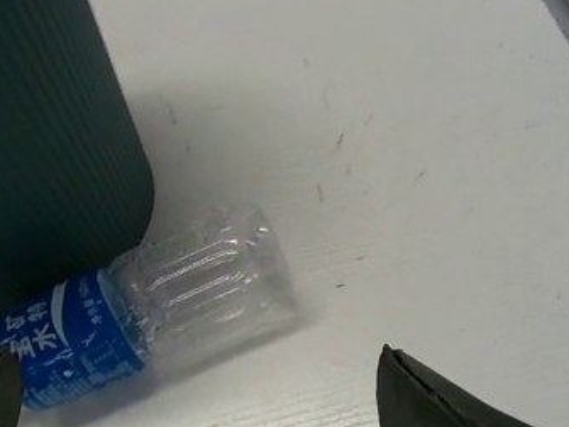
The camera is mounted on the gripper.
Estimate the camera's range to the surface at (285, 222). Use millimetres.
428
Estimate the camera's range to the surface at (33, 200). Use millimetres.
332
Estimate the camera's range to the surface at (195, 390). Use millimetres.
373
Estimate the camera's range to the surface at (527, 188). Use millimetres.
419
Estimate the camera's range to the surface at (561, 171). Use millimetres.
422
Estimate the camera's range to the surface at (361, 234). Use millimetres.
416
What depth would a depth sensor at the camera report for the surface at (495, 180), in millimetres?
425
